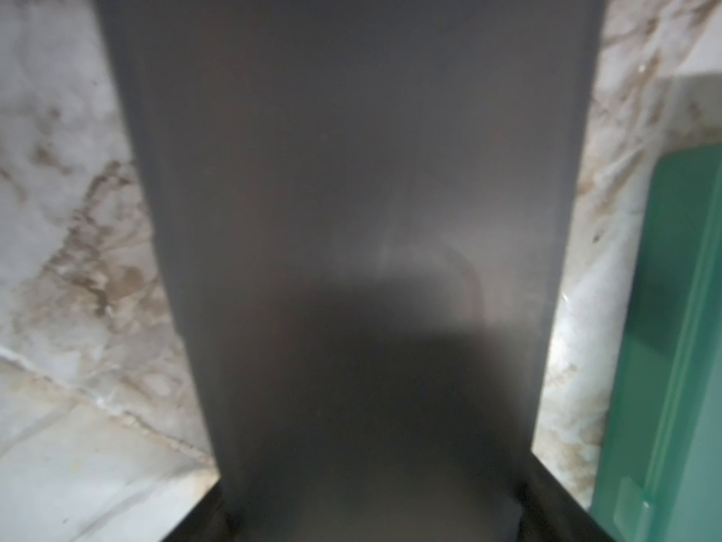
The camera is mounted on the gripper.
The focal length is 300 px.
Q: Is the point at (715, 188) farther from the camera than the point at (557, 366), or is it the other way around?
A: point at (557, 366)
Q: How much distance separates the camera from the point at (654, 82), in millimeters?
A: 71
Q: Which of the point at (719, 334) and the point at (137, 268) is at the greater distance from the camera?
A: point at (137, 268)
Q: How far does the point at (715, 188) sit from the point at (137, 268), in millimeters?
A: 139
Q: Quick check: how far is the point at (557, 366) from the point at (703, 98), in millimeters?
A: 75
Q: Tell me the distance from the viewpoint to the point at (703, 98). (in millimeters)
A: 71
